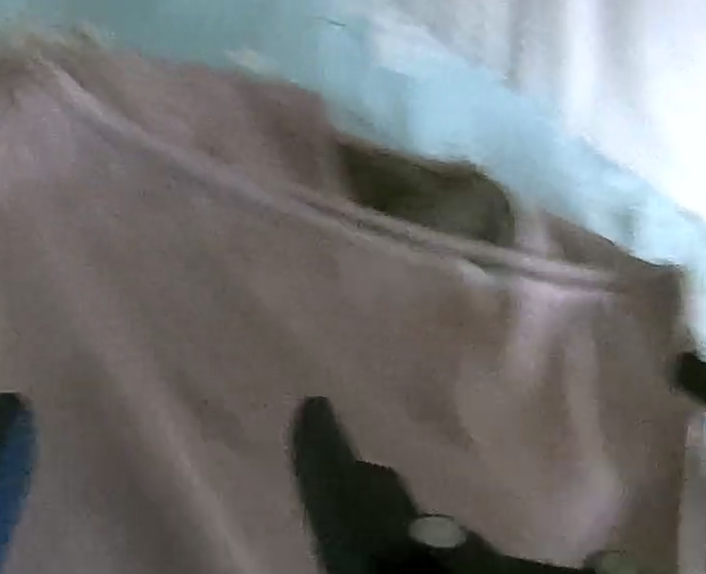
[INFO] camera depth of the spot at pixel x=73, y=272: 18.6 centimetres
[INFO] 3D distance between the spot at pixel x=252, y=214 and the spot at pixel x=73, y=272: 8.4 centimetres
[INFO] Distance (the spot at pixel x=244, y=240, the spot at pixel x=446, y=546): 18.1 centimetres
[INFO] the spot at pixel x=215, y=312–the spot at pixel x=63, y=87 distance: 10.5 centimetres
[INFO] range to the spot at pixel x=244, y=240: 24.1 centimetres
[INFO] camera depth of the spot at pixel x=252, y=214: 25.1 centimetres
